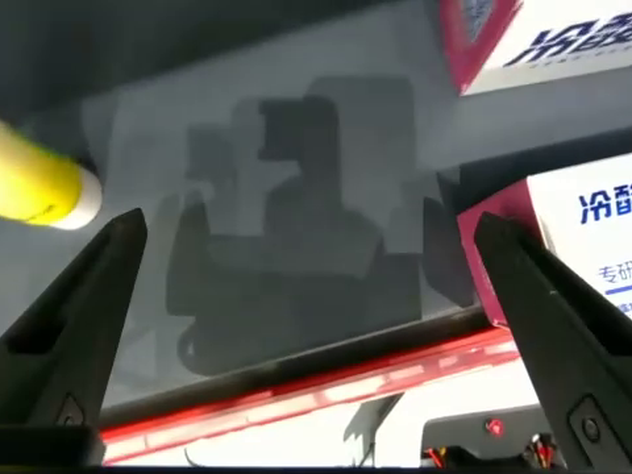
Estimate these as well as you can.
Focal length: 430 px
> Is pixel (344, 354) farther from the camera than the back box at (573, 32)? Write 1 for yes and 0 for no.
1
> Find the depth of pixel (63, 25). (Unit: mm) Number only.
204
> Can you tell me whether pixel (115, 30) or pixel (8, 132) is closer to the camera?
pixel (8, 132)
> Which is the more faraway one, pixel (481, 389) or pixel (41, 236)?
pixel (481, 389)
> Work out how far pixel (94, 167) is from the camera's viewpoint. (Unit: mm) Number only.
189
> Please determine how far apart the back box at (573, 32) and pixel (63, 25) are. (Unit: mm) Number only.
215
